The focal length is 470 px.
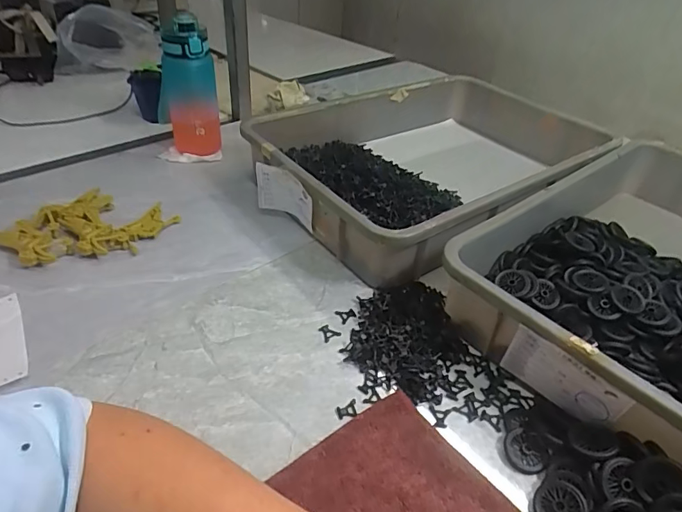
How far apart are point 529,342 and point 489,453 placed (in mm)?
106

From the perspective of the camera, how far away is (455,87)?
3.045ft

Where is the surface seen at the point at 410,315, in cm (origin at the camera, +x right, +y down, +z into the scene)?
(7.9, 6.7, 52.5)

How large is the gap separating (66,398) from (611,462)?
40.4 centimetres

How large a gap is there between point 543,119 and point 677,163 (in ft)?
0.77

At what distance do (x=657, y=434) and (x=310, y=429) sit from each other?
287mm

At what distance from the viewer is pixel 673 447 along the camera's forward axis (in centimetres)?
36.7

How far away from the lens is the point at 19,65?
1184mm

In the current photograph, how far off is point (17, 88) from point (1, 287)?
0.88m

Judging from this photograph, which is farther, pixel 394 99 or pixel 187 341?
pixel 394 99

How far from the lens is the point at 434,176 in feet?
2.60

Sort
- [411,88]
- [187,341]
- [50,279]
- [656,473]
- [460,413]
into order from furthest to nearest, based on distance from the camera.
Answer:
[411,88], [50,279], [187,341], [460,413], [656,473]

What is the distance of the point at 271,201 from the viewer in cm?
67.5

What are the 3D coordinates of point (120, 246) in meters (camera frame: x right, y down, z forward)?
(-0.291, -0.012, 0.615)

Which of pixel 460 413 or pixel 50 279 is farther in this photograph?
pixel 50 279

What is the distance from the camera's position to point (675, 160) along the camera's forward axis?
0.72 m

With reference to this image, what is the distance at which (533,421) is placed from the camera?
0.43 meters

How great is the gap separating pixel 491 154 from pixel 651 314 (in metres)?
0.47

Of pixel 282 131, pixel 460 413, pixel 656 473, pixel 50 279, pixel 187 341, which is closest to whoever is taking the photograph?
pixel 656 473

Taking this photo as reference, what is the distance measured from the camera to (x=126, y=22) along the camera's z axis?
1.13 metres

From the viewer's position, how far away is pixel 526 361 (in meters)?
0.45

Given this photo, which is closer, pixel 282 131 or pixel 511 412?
pixel 511 412

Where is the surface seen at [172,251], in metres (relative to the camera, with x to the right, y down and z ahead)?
(-0.227, -0.006, 0.628)
